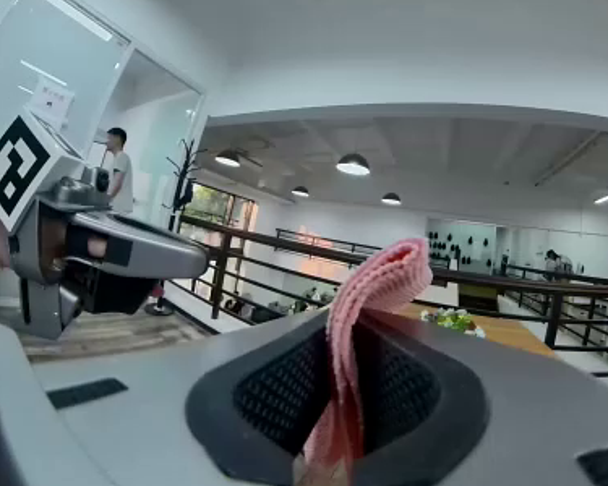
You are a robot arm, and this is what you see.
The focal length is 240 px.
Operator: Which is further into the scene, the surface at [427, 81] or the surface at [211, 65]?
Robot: the surface at [211, 65]
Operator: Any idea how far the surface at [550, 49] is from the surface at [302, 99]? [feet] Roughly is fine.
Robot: 7 ft
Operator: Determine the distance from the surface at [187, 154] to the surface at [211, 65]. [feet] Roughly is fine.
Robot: 4 ft
